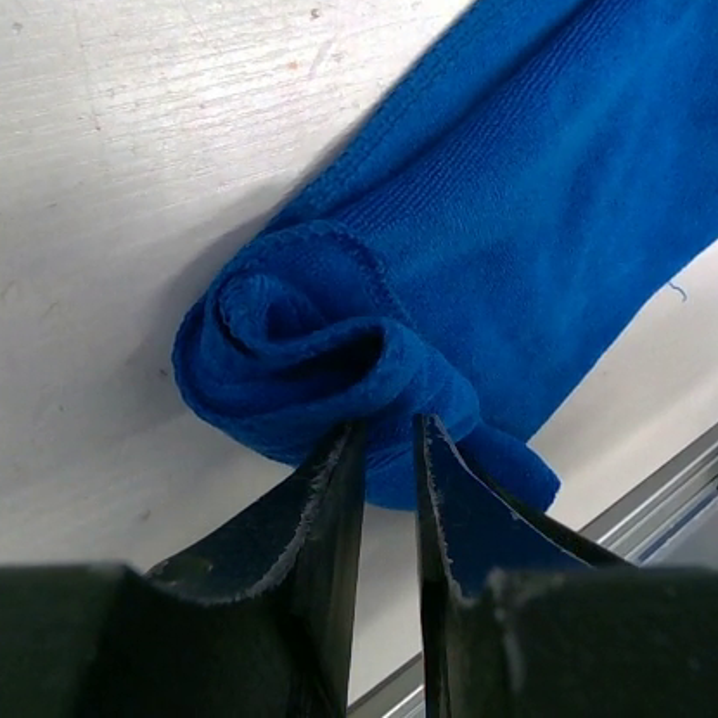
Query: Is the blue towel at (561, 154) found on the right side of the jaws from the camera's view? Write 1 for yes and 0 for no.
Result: 1
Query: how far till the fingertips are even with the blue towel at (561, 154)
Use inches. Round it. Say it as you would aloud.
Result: Three inches
